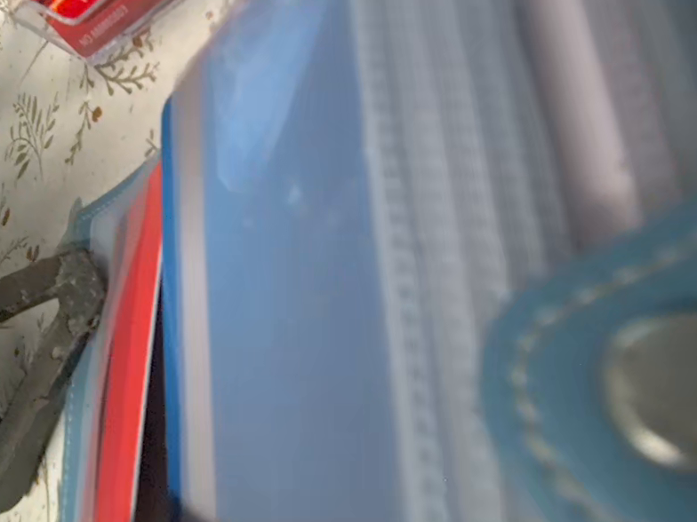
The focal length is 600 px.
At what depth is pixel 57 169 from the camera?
0.193m

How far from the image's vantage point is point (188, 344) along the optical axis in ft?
0.313

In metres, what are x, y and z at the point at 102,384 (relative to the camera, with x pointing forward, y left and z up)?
(0.130, 0.056, -0.027)

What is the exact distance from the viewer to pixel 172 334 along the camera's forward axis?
0.326ft

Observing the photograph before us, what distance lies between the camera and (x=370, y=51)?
67 mm

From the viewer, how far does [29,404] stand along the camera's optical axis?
0.150 m

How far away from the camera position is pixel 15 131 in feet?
0.740

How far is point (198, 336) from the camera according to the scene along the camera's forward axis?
0.093 metres

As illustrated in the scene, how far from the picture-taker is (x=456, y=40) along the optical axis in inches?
2.61

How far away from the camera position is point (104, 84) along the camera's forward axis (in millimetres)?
179

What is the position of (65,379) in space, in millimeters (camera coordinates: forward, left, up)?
(152, 76, -31)

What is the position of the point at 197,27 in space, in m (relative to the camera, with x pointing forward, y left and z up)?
(0.151, 0.038, 0.057)
